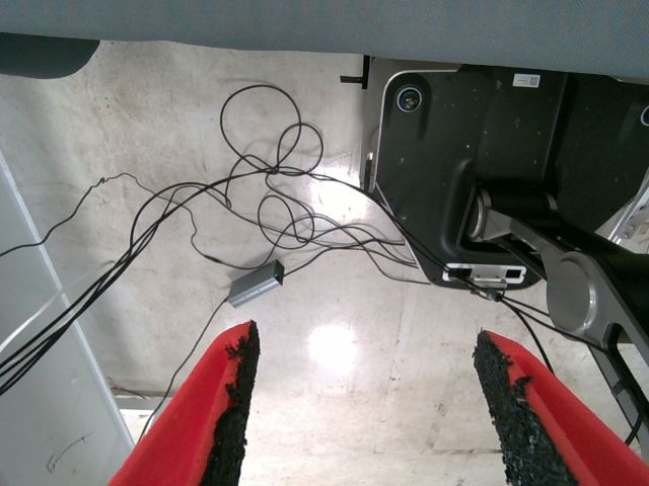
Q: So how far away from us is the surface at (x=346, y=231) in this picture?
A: about 131.7 centimeters
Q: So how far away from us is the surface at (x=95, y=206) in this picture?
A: about 124.6 centimeters
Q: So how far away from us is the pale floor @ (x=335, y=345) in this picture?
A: about 165.4 centimeters
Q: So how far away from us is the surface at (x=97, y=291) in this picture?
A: about 70.2 centimeters
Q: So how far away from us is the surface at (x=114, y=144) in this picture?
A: about 112.7 centimeters
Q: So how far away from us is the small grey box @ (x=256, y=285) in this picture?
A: about 133.2 centimeters
